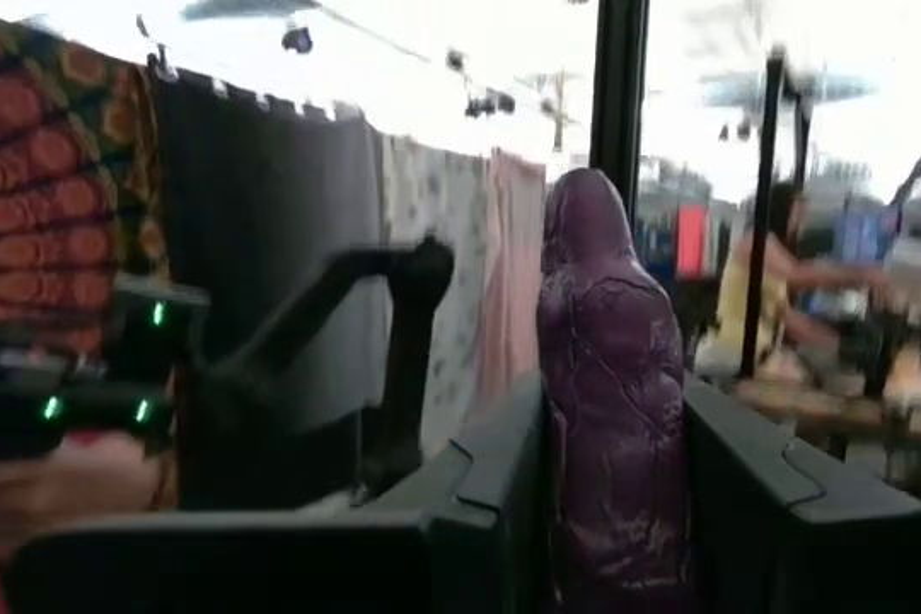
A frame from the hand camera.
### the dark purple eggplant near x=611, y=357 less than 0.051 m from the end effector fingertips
Yes

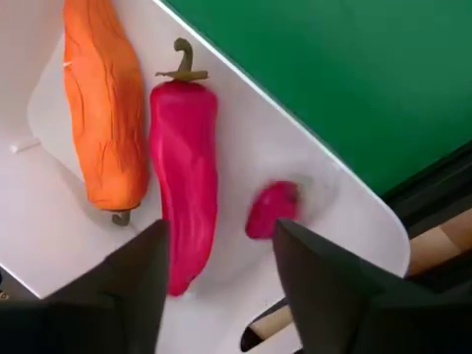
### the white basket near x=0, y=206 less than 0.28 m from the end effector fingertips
Yes

